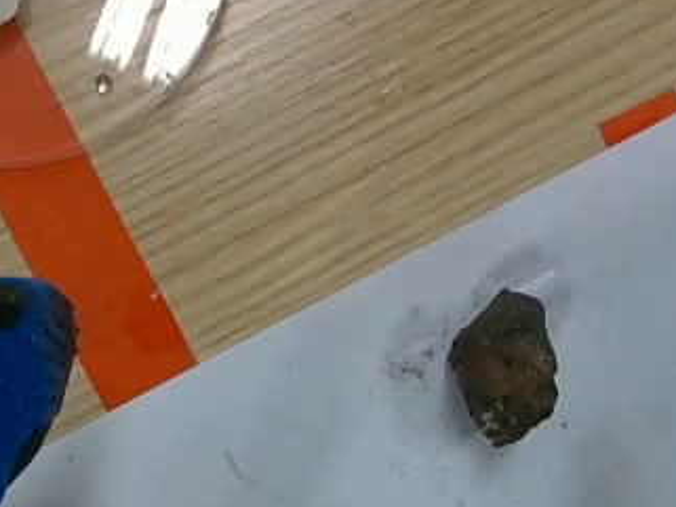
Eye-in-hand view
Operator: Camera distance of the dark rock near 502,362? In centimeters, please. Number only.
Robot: 15.2
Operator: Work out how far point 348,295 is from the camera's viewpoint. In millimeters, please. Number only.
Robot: 166
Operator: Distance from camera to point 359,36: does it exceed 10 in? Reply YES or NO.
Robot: NO
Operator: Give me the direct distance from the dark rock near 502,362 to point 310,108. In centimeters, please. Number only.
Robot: 6.3
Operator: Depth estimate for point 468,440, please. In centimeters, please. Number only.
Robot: 16.7
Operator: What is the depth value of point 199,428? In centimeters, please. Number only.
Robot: 15.9
